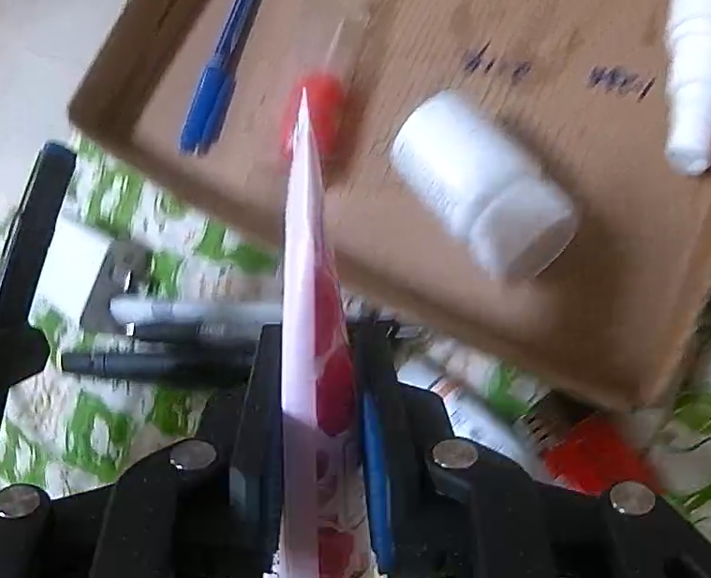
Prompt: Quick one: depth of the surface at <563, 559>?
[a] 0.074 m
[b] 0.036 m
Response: a

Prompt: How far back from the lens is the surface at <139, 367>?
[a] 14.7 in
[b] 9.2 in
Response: b

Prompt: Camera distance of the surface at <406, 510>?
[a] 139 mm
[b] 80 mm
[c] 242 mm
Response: b

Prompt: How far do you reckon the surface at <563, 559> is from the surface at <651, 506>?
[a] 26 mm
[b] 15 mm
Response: b

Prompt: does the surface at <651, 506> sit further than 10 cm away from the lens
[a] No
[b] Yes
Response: a

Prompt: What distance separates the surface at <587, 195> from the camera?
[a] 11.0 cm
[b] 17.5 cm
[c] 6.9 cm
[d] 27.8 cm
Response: b

